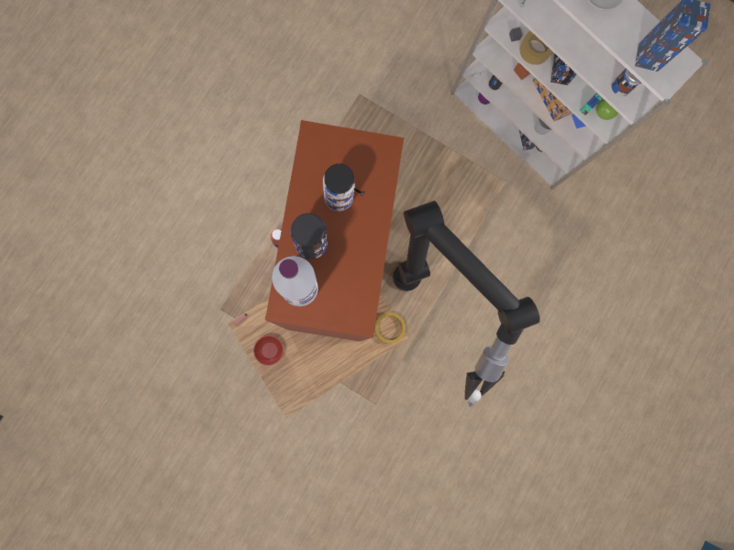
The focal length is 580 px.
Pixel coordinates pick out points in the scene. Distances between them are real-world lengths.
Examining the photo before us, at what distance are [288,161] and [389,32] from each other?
76.8cm

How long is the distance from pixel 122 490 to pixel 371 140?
6.124 feet

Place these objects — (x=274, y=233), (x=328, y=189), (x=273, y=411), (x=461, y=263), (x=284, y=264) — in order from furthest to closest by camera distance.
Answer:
(x=273, y=411)
(x=274, y=233)
(x=461, y=263)
(x=328, y=189)
(x=284, y=264)

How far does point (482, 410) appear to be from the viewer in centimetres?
245.1

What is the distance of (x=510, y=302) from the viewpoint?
1.311 m

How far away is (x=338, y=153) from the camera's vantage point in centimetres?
125.5

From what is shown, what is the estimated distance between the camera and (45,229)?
2.446 m

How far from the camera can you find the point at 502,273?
8.308 feet

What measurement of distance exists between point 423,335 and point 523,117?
101.0 centimetres

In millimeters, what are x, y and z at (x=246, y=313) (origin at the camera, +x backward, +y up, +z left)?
(-1792, -121, 374)

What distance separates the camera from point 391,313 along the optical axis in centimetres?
179.7

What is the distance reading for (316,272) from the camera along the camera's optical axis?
1219mm

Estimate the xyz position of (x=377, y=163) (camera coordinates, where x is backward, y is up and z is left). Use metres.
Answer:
(-1.257, 0.243, -0.023)

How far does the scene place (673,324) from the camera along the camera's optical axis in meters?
2.546

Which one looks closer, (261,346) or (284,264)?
(284,264)

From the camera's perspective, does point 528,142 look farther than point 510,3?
Yes

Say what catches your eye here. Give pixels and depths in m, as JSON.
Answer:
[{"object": "bottle", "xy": [295, 280], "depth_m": 0.969}, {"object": "jar", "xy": [309, 236], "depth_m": 1.075}, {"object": "bowl", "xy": [268, 350], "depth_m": 1.781}]

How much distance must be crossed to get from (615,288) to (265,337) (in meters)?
1.617
